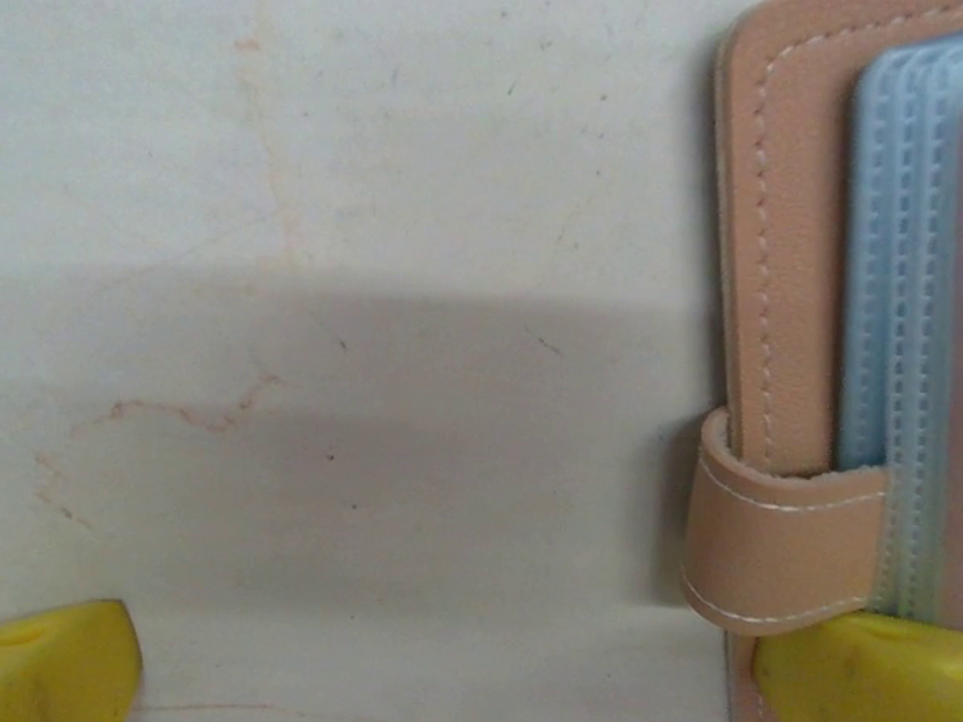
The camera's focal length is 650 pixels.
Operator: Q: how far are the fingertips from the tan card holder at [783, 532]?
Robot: Looks like 0.047 m.
